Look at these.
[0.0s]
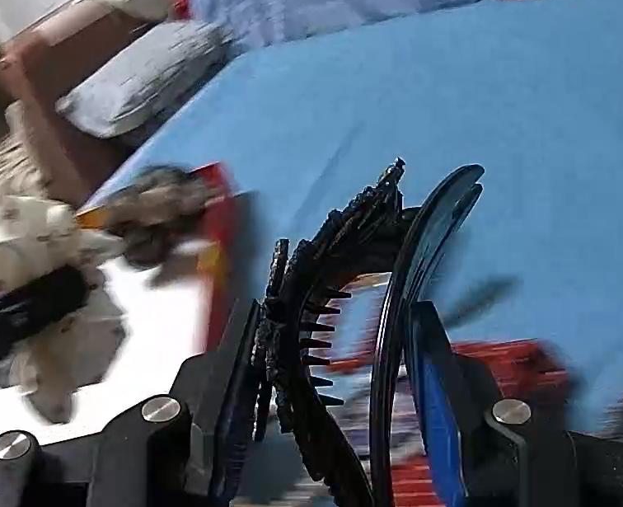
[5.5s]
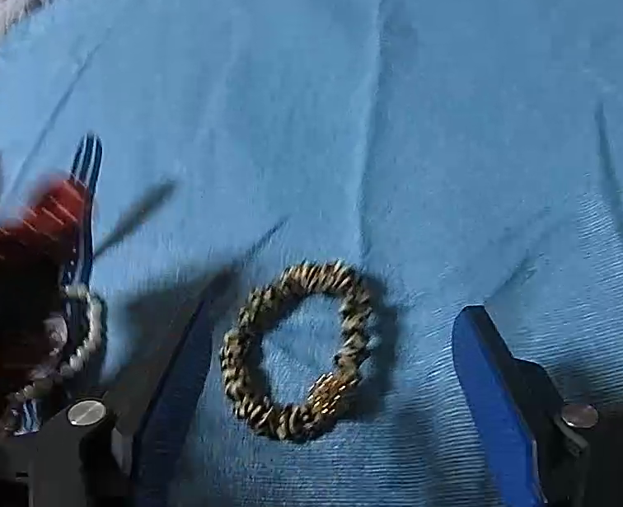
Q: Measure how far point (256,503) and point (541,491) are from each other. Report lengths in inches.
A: Approximately 4.2 inches.
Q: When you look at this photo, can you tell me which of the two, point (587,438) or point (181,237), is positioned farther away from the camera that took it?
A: Point (181,237).
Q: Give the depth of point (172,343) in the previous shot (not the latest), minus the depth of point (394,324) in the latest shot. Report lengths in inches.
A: 5.5 inches.
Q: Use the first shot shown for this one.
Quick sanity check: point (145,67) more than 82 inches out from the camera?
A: No.
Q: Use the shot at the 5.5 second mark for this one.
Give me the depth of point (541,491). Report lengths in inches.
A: Approximately 2.6 inches.
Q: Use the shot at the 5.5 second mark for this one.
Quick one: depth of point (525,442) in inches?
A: Approximately 2.9 inches.
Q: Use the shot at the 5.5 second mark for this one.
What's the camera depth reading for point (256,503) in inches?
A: Approximately 5.9 inches.
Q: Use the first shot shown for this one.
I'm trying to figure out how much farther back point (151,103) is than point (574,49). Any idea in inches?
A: Approximately 46.9 inches.
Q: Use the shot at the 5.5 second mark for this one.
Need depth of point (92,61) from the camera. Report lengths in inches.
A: Approximately 15.5 inches.
